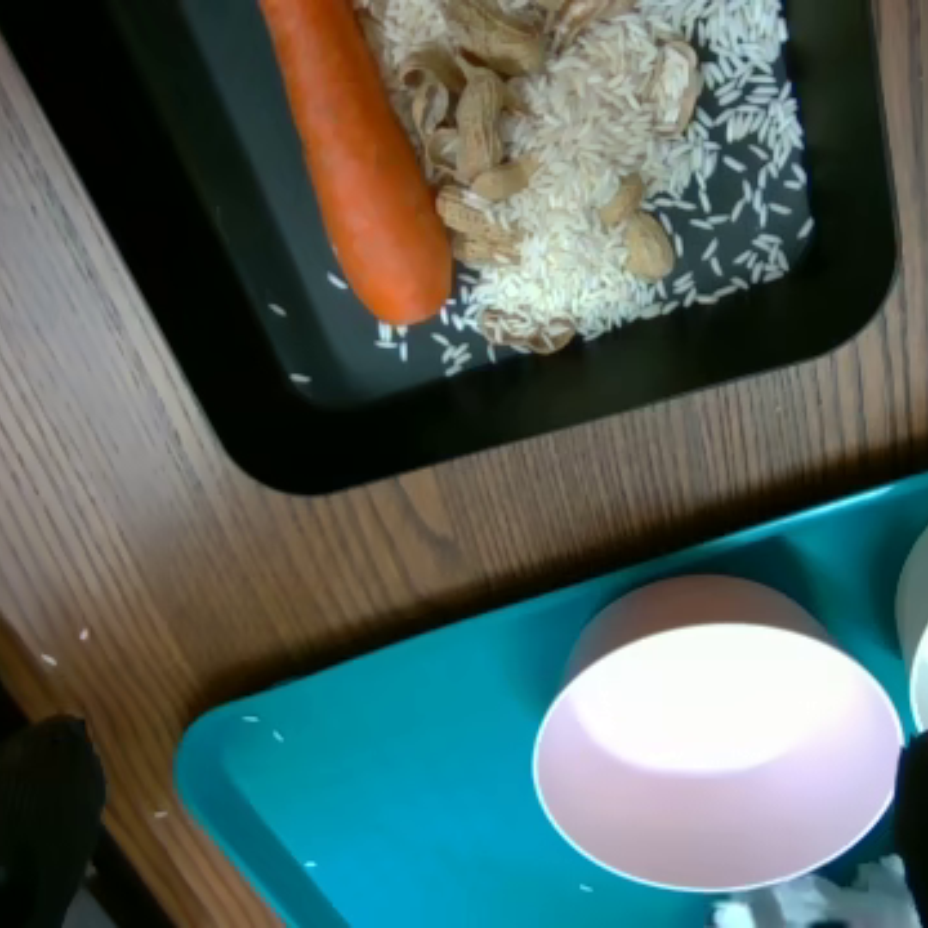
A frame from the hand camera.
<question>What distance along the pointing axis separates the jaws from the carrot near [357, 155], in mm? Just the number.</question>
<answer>155</answer>
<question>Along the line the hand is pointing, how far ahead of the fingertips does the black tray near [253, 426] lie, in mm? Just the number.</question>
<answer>157</answer>
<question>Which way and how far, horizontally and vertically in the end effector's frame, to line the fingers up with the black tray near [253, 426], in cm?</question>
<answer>left: 7.3, down: 2.7</answer>
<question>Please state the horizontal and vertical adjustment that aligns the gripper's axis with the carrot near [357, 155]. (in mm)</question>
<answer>left: 36, up: 49</answer>
